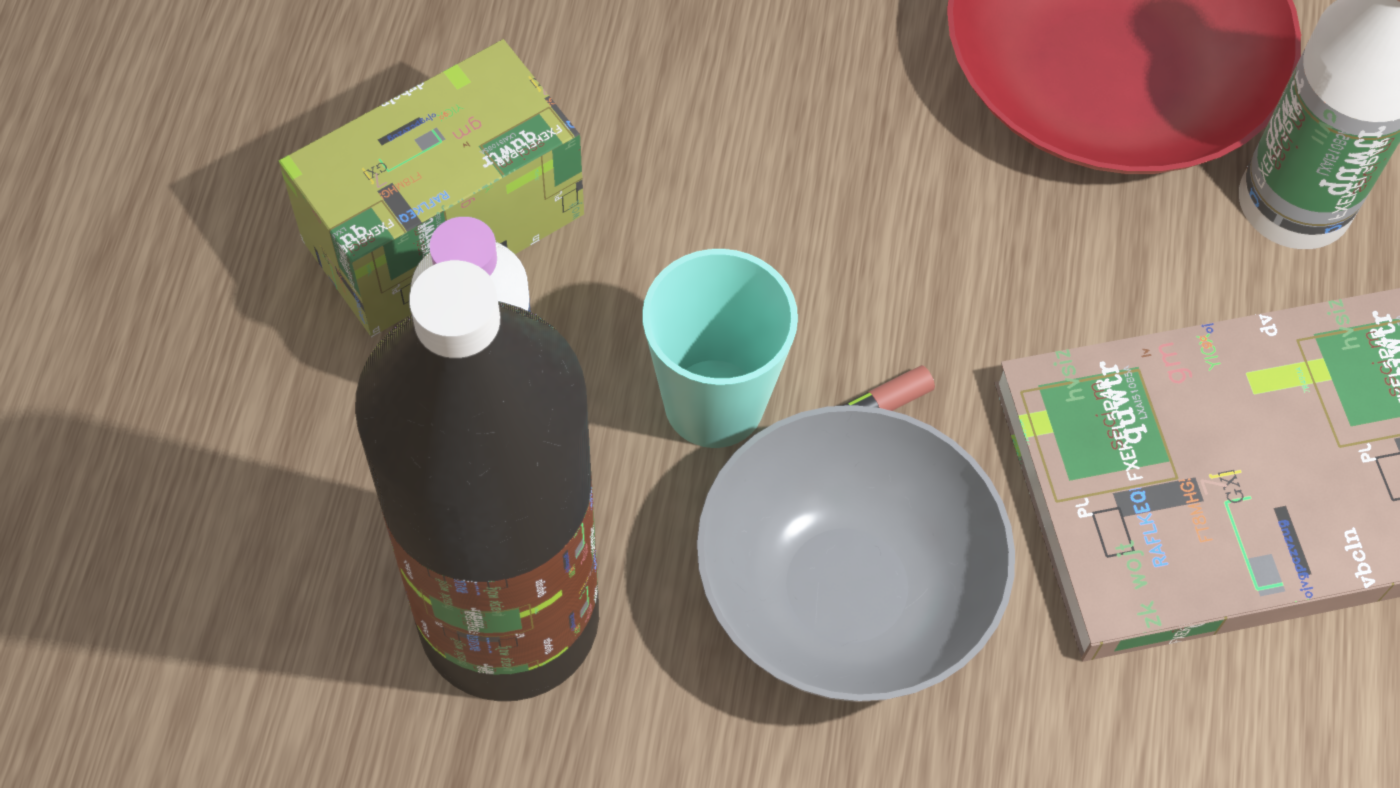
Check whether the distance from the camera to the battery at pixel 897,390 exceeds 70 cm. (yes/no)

Yes.

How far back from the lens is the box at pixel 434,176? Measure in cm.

98.8

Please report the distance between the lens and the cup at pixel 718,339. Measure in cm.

101.3

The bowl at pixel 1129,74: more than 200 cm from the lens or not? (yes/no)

No.

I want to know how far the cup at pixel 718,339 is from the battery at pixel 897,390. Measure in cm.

9.4

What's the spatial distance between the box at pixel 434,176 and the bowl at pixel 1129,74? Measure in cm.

39.9

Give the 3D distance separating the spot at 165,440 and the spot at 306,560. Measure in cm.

10.0

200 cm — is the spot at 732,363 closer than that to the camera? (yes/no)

Yes.

